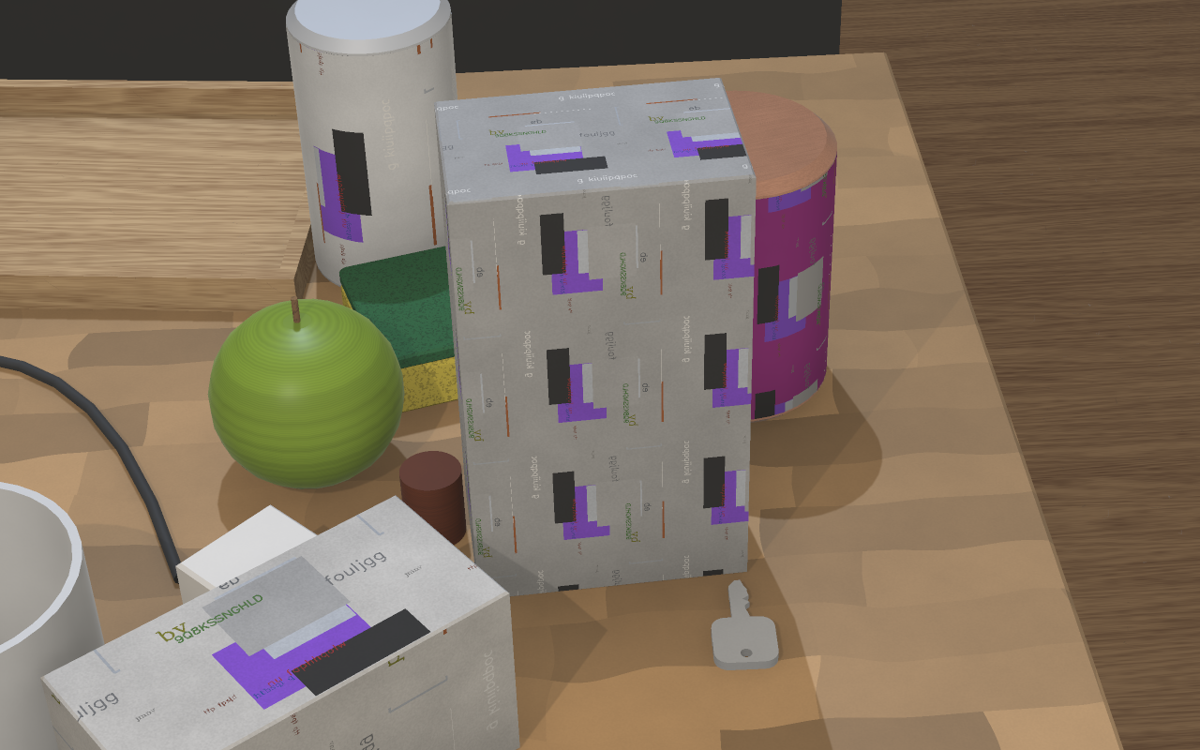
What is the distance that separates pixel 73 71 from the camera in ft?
4.16

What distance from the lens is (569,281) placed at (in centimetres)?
67.6

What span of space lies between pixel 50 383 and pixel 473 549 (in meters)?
0.21

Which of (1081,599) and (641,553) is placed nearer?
(641,553)

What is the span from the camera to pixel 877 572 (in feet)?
2.49

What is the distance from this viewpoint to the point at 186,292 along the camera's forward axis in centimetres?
89.3

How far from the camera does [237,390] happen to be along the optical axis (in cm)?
76.7

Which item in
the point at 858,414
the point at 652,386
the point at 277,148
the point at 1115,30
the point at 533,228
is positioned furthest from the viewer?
the point at 1115,30

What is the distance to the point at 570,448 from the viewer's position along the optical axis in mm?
716

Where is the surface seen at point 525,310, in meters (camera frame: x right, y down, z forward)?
(-0.024, -0.020, 0.680)

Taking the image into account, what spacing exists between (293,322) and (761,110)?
192 millimetres

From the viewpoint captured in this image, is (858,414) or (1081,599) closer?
(858,414)

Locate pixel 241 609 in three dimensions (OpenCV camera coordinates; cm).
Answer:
(-10.9, 7.1, 65.0)

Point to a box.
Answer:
(602, 331)

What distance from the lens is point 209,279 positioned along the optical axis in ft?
2.92

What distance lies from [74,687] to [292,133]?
434 millimetres

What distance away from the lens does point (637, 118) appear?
0.69 m

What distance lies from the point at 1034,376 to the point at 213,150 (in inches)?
60.71

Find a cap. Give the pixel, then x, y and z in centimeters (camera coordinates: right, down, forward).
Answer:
(435,491), at (-5.8, 4.1, 75.8)
